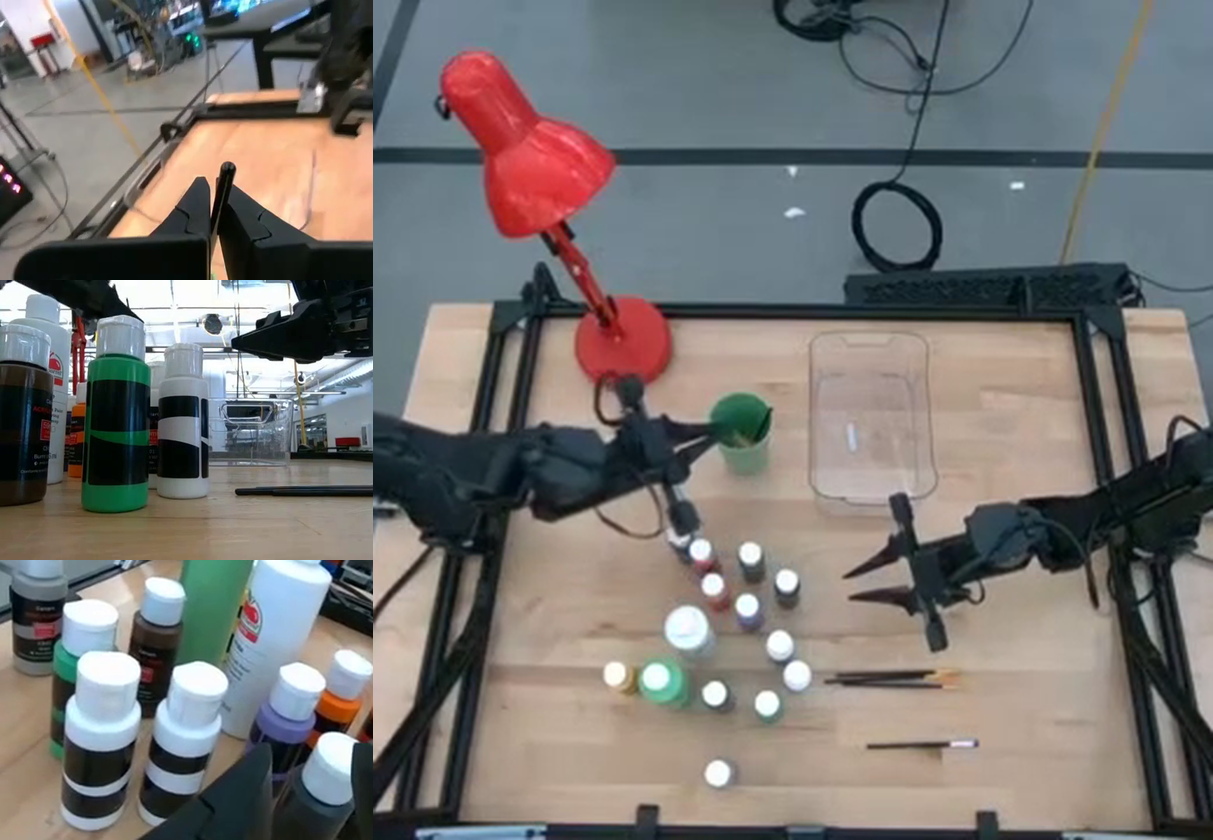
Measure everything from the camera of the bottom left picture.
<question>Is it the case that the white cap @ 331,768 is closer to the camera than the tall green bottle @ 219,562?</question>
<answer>Yes</answer>
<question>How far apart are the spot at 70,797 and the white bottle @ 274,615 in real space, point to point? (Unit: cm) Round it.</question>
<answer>Just about 16 centimetres.</answer>
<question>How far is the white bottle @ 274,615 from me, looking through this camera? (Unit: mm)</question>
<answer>I'd estimate 265 millimetres.</answer>
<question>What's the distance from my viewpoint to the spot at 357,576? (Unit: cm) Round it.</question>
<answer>Its depth is about 204 centimetres.</answer>
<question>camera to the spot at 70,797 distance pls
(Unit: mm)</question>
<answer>It's roughly 235 millimetres from the lens.</answer>
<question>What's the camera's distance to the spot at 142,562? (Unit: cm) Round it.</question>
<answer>Close to 56 centimetres.</answer>
